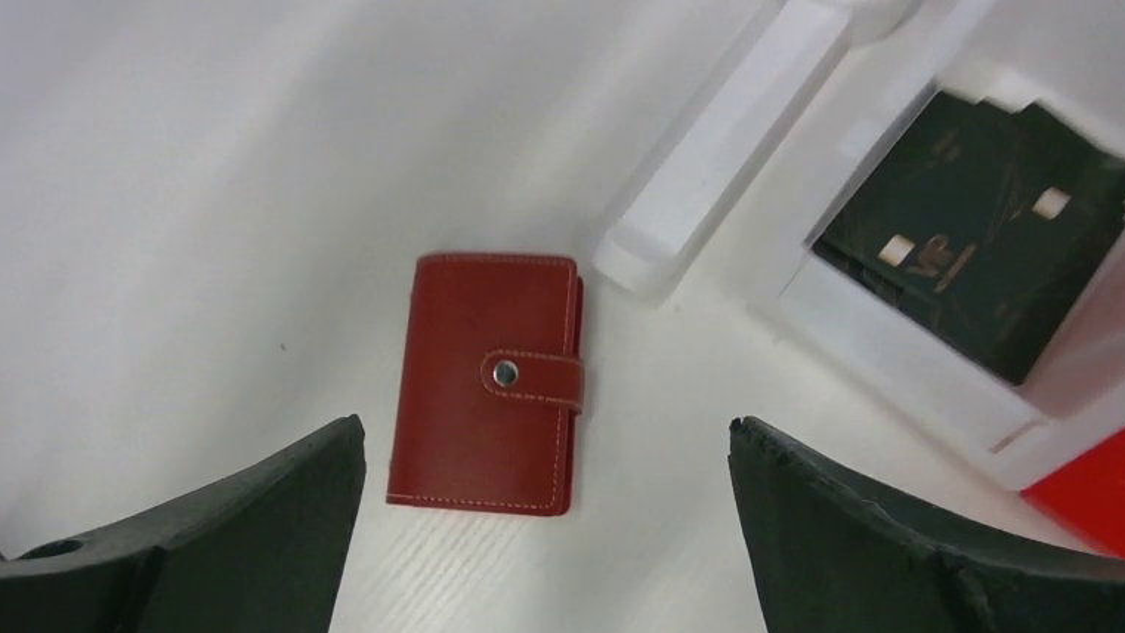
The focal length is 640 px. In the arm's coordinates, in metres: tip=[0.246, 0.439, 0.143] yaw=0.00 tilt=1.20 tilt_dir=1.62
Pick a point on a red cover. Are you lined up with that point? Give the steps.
Red cover: pixel (487, 428)
Spot straight below the gripper: (586, 485)
Error right in the image ≈ -0.036 m
Error up in the image ≈ 0.019 m
Image right, in the arm's axes = (cos(yaw), sin(yaw)) = (cos(0.00), sin(0.00)) = (1.000, 0.000)
Image up, in the arm's axes = (-sin(yaw), cos(yaw)) = (0.000, 1.000)
Move = error right × image right + error up × image up = -0.036 × (1.000, 0.000) + 0.019 × (0.000, 1.000) = (-0.036, 0.019) m
New position = tip + move = (0.246, 0.439) + (-0.036, 0.019) = (0.210, 0.458) m
Length of the move = √((-0.036)² + 0.019²) = 0.041 m
Lined up (within 0.02 m)? 0.041 ≥ 0.02, so no
